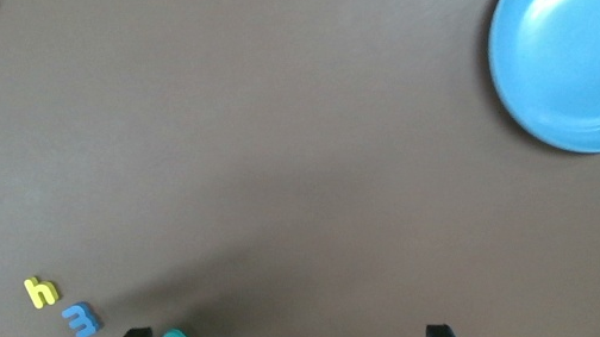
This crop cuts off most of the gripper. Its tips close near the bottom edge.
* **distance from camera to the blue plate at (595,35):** 418 mm
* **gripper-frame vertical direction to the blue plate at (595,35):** up
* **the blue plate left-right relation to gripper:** right
